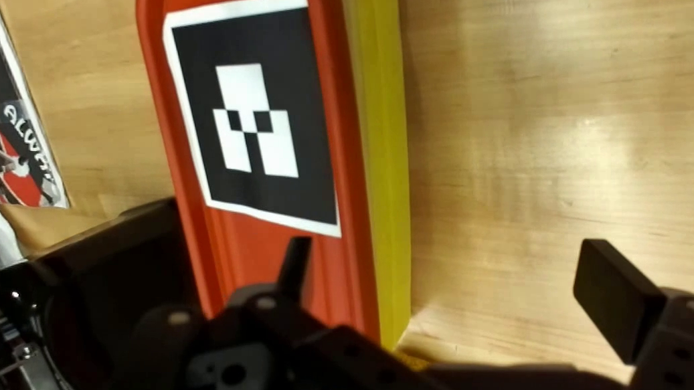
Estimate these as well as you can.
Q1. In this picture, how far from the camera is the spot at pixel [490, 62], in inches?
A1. 8.6 inches

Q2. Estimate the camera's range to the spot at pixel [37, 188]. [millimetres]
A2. 512 millimetres

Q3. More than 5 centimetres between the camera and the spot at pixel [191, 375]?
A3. Yes

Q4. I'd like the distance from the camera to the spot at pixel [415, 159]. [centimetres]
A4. 25.8 centimetres

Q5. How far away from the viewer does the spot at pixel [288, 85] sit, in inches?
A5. 7.6 inches

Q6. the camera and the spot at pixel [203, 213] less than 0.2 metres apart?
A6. No

